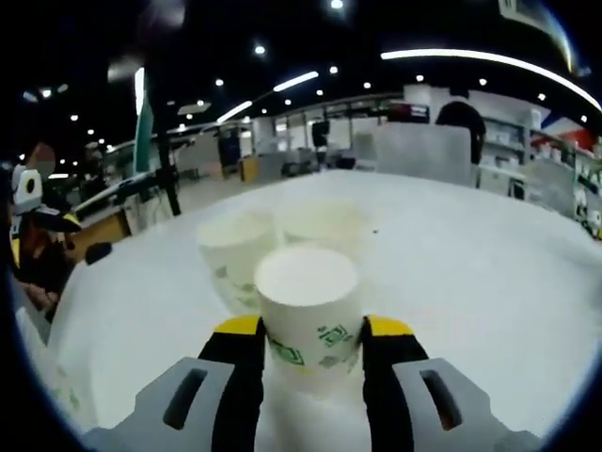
Depth to pixel (337, 124), please.
537.6 cm
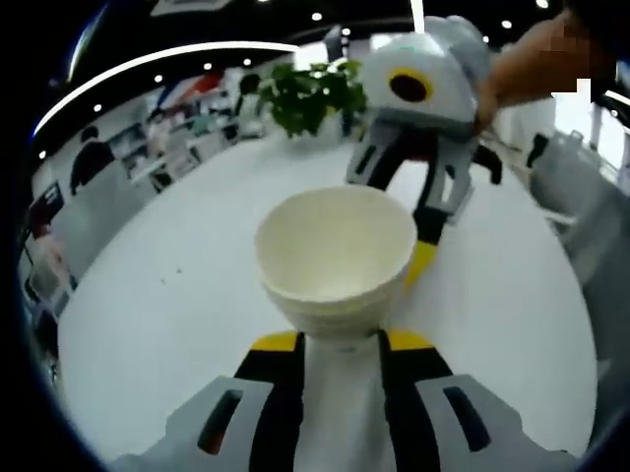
Depth to pixel (255, 278), please.
23.7 cm
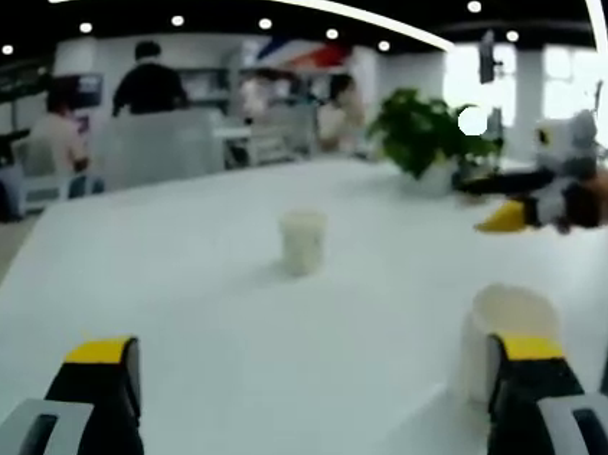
Depth to pixel (189, 261), please.
48.4 cm
